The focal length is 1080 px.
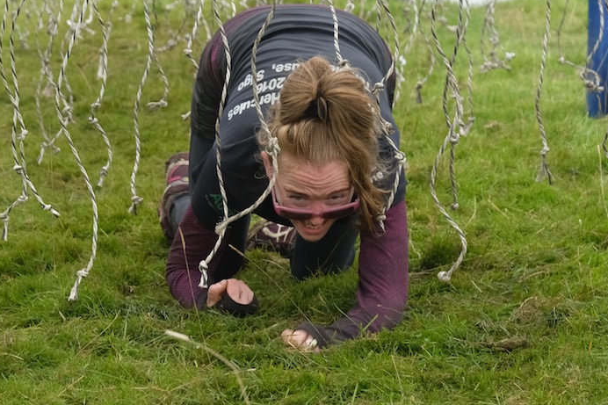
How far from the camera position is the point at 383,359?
10.8ft

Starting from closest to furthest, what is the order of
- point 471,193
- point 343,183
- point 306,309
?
point 343,183
point 306,309
point 471,193

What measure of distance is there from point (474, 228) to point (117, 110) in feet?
8.72

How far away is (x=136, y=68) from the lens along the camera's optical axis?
22.6 ft

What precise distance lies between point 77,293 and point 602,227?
80.4 inches

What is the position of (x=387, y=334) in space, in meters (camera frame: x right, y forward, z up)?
(0.27, 3.42, -0.42)

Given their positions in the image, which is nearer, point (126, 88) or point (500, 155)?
point (500, 155)

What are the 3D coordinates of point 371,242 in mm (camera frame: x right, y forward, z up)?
(205, 3313, -124)

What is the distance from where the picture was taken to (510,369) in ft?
10.6

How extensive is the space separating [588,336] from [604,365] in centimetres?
19

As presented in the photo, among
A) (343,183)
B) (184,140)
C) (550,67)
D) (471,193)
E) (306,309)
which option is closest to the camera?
(343,183)

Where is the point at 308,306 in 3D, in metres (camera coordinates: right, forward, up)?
(0.02, 3.74, -0.36)

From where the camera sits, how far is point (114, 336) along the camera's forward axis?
346 centimetres

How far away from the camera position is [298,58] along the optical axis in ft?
10.8

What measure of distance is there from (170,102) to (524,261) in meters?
2.84

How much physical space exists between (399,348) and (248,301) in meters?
0.55

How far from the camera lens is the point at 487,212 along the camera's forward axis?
15.0 ft

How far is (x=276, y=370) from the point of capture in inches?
126

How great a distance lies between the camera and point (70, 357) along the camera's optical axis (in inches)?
131

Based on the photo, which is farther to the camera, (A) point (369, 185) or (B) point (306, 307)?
(B) point (306, 307)

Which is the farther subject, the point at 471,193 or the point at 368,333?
the point at 471,193

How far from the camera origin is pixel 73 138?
5816 millimetres

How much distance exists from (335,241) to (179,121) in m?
2.40
